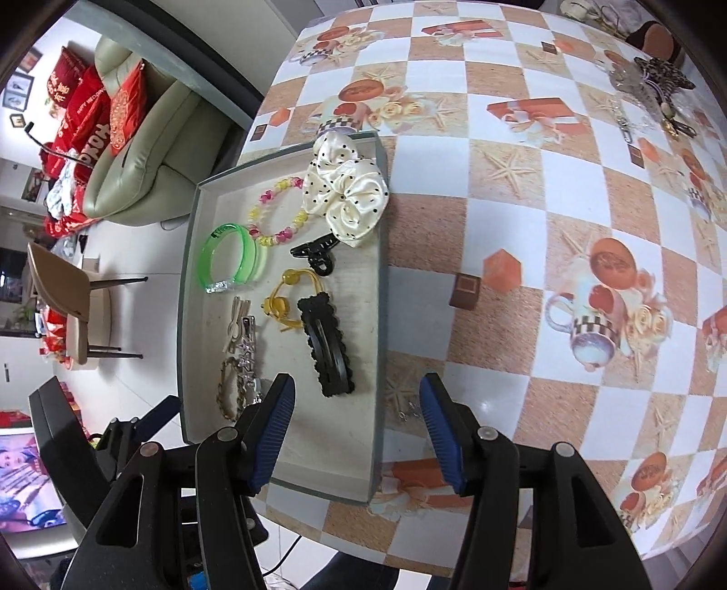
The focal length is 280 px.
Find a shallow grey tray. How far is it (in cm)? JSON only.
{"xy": [189, 291], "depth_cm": 25.9}
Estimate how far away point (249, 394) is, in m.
0.245
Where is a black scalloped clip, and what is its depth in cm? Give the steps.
Location: (327, 345)
Edge pixels: (312, 296), (341, 395)
Size in pixels = √((341 − 312)² + (395 − 296)²) = 103 px
Actual size ≈ 8.0 cm
Depth = focal length × actual size / size in pixels = 280 × 8.0 / 103 = 21.7 cm
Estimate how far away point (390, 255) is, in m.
0.215
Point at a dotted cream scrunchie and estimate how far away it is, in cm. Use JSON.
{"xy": [348, 193], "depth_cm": 17.7}
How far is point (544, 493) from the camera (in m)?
0.051
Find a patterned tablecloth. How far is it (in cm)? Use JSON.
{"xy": [523, 236], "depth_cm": 18.0}
